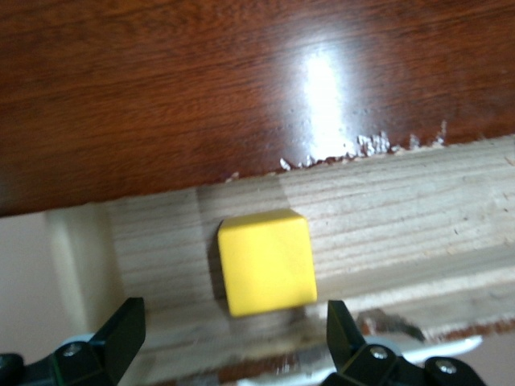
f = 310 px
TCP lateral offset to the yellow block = 0.6 inches right.
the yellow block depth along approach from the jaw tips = 0.3 inches.
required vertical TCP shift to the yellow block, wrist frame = 1.2 inches up.
